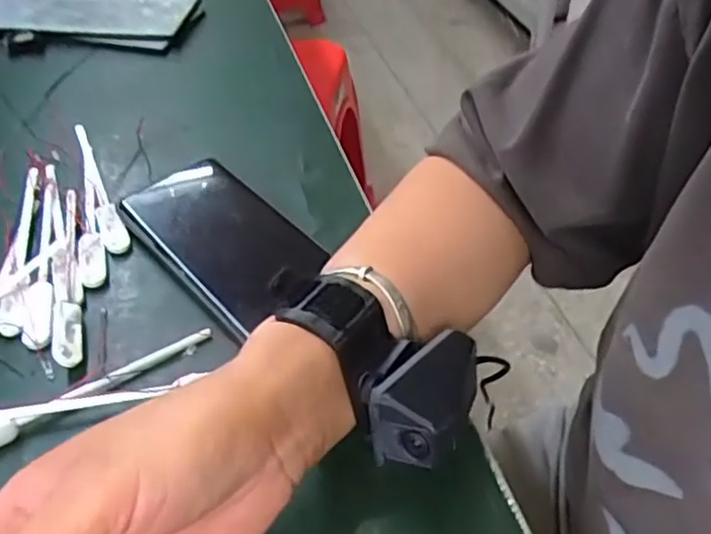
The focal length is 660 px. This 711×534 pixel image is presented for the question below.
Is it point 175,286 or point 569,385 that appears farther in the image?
point 569,385

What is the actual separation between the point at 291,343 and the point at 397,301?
5.7 cm

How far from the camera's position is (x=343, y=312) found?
262mm

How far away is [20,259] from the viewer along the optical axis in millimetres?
386

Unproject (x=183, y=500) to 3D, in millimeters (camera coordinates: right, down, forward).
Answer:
(-54, 73, 207)

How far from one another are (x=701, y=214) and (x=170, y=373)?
250 millimetres

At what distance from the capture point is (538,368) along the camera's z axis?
119.9 centimetres

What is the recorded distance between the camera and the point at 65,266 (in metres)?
0.386

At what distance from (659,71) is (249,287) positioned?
0.223 meters

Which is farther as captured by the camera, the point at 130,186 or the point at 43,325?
the point at 130,186

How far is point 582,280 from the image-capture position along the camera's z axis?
374 millimetres

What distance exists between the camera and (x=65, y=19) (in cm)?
60.0

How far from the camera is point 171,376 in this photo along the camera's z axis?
335 mm

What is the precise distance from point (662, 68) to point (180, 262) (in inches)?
10.44

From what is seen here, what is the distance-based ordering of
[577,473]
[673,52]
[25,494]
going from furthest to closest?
[577,473]
[673,52]
[25,494]

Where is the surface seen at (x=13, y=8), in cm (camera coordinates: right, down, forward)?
(-31.5, -23.8, 60.9)

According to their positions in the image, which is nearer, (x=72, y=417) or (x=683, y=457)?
(x=683, y=457)

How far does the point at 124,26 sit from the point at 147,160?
20.5cm

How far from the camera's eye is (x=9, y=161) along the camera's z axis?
47.1cm

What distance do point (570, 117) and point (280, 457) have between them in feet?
0.643

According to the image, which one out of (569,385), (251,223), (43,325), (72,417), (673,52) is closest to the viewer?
(673,52)

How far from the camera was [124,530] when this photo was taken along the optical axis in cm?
20.1

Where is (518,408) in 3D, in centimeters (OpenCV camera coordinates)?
(29.2, 25.3, 119.1)
